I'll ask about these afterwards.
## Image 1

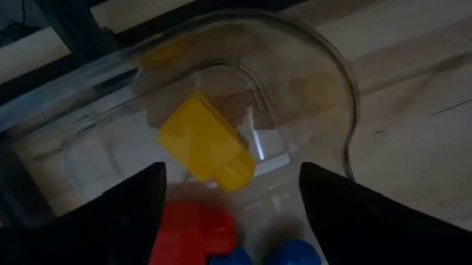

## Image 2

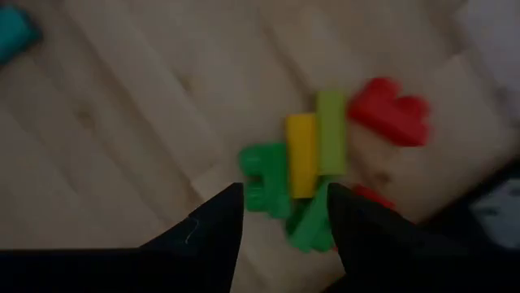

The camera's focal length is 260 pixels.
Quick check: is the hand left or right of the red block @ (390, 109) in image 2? Left
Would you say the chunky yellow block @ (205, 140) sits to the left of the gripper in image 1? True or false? True
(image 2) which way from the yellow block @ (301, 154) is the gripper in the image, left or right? Left
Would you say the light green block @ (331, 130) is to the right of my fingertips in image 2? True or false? True
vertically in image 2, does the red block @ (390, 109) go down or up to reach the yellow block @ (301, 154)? Down
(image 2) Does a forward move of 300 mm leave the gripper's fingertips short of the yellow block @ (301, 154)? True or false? False
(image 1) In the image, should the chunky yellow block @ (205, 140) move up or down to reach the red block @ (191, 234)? Down
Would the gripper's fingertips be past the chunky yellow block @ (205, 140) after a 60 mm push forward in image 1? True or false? True
